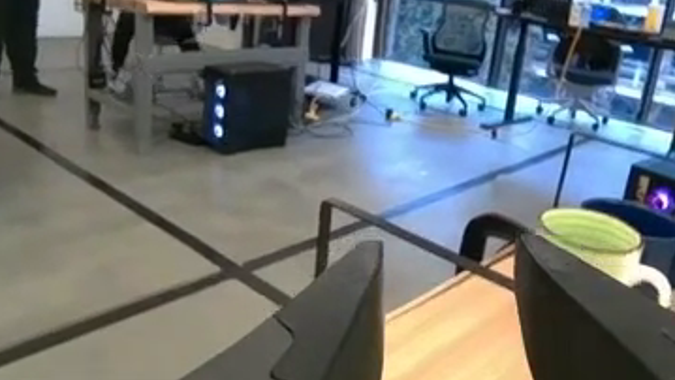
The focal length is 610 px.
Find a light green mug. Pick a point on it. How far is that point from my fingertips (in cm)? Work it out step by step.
Where the fingertips would meet: at (448, 265), depth ≈ 11.0 cm
Light green mug: at (583, 230), depth ≈ 52.4 cm
Ahead = object depth − fingertip depth = 52.4 − 11.0 = 41.4 cm
Right of the fingertips ≈ 15.5 cm
Down from the fingertips ≈ 4.3 cm
Total distance = √(ahead² + right² + down²) = √(41.4² + 15.5² + 4.3²) = 44.4 cm
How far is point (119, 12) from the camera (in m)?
3.441
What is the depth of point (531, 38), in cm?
481.9
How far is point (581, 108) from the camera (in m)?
4.634
